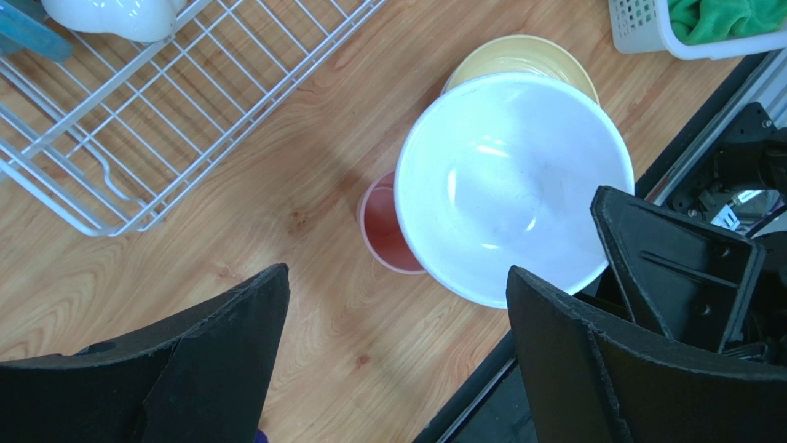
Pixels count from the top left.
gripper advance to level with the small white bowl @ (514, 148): 9 cm.
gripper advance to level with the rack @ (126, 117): 23 cm.
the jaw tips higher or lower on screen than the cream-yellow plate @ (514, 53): Lower.
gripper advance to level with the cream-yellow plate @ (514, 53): 34 cm.
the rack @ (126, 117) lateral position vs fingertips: 26 cm left.
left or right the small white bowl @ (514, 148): Right.
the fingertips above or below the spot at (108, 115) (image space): Below.
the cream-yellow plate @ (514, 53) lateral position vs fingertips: 12 cm right.
